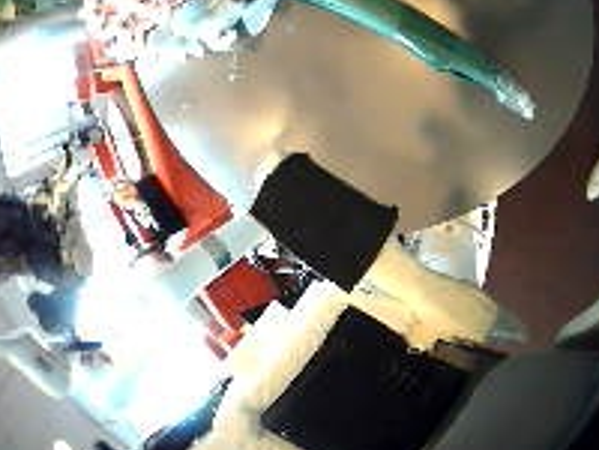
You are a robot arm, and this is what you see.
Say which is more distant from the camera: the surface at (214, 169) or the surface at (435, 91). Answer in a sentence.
The surface at (214, 169) is more distant.

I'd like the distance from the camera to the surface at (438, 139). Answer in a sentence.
That's 20.2 centimetres.

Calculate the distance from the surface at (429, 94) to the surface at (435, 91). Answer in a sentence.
They're about 0.7 centimetres apart.

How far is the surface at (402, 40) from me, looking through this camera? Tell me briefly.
14.3 centimetres or so.

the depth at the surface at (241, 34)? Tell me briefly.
Estimated at 23.4 centimetres.

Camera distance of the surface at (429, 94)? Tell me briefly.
18.1 centimetres.

